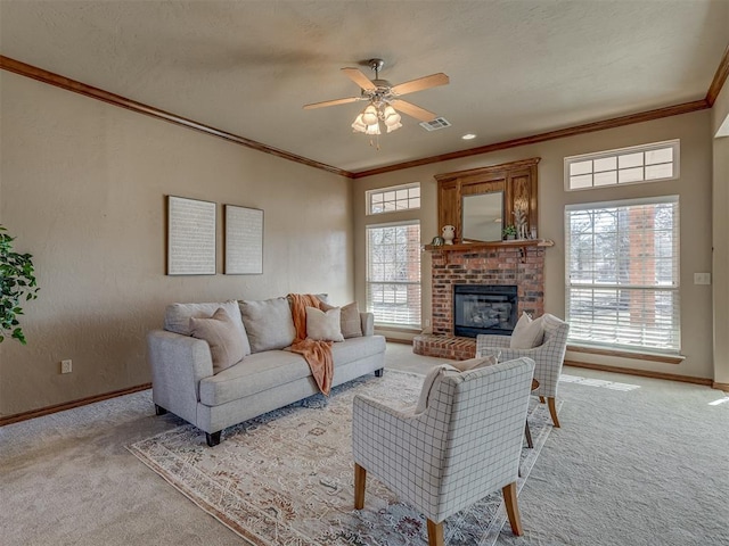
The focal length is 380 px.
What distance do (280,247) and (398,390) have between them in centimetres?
269

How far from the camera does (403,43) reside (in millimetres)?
2807

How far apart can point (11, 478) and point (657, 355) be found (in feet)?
18.3

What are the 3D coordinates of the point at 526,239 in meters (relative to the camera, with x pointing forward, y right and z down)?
(4.82, 2.09, -0.43)

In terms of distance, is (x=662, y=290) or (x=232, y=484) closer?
(x=232, y=484)

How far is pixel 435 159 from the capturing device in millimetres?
5746

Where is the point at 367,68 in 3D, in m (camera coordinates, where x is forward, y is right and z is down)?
(3.12, 0.02, -1.70)

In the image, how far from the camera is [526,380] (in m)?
1.64

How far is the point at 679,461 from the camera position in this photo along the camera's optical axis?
2.36 m

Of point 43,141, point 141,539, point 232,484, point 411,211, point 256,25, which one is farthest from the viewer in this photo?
point 411,211

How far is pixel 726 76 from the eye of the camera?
3127mm

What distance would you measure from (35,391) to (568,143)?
6.08 meters

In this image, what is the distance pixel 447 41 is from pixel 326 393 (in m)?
3.01

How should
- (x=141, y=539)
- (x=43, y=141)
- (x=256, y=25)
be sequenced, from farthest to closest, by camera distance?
(x=43, y=141) > (x=256, y=25) > (x=141, y=539)

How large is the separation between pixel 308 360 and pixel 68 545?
1872mm

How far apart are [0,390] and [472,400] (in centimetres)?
365

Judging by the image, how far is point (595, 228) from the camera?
177 inches

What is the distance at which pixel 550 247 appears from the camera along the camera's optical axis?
4777 millimetres

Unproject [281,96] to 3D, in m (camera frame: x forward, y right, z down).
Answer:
(3.64, -0.80, -1.72)

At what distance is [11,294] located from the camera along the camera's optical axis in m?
2.66

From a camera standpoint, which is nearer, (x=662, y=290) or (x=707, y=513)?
(x=707, y=513)

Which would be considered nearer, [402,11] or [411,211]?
[402,11]

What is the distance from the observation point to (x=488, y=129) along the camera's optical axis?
4621 millimetres
